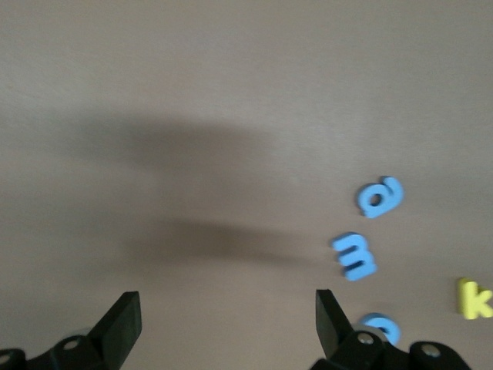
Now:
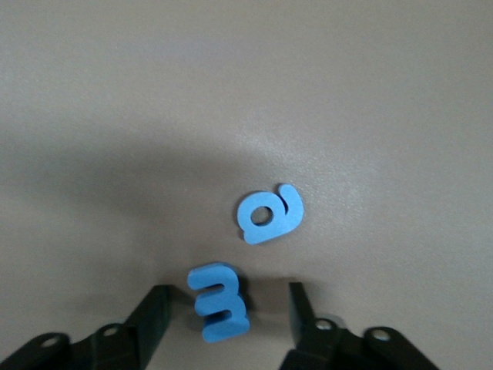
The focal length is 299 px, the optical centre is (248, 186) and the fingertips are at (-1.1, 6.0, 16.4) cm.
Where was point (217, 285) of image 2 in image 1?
[353, 246]
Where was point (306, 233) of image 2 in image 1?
[405, 206]
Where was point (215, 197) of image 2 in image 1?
[338, 189]
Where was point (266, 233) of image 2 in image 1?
[380, 210]
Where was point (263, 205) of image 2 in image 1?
[376, 193]
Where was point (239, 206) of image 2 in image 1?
[359, 194]
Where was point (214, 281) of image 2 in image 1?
[350, 244]
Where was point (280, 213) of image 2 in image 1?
[388, 197]
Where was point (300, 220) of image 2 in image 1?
[402, 199]
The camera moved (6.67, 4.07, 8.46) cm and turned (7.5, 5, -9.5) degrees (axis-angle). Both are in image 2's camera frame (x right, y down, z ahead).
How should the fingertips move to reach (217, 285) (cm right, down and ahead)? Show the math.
Match in image 1: (353, 246)
Lens distortion: small
With the camera's turn undone = (353, 246) rotated by (-7.5, -5, 9.5) degrees = (313, 301)
Parallax in x = 313 - 217 = 96 px
Pixels from centre = 313 - 248 = 65 px
Depth = (focal length * move right - pixels from centre * move ahead) / parallax = (299 * 6.67 - 65 * 8.46) / 96 = (1994.33 - 549.9) / 96 = 1444.43 / 96 = 15.0 cm
Right of the camera = (x - centre x) * depth / focal length = (217 - 248) * 15.0 / 299 = -1.6 cm
Down from the camera = (y - centre y) * depth / focal length = (285 - 186) * 15.0 / 299 = 5.0 cm
From the fingertips = (right, down, depth) - fingertips = (-1.6, 5.0, 15.0) - (-1.1, 6.0, 16.4) = (-0.5, -1.0, -1.4) cm
Between the fingers? maybe
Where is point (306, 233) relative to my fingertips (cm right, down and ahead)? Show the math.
Match in image 1: (405, 206)
Lens distortion: small
With the camera's turn undone = (405, 206) rotated by (-7.5, -5, 9.5) degrees = (368, 267)
Parallax in x = 368 - 306 = 62 px
Pixels from centre = 368 - 248 = 120 px
Depth = (focal length * move right - pixels from centre * move ahead) / parallax = (299 * 6.67 - 120 * 8.46) / 62 = (1994.33 - 1015.2) / 62 = 979.13 / 62 = 15.8 cm
Right of the camera = (x - centre x) * depth / focal length = (306 - 248) * 15.8 / 299 = 3.1 cm
Down from the camera = (y - centre y) * depth / focal length = (233 - 186) * 15.8 / 299 = 2.5 cm
From the fingertips = (right, down, depth) - fingertips = (3.1, 2.5, 15.8) - (-1.1, 6.0, 16.4) = (4.2, -3.5, -0.6) cm
Between the fingers? no
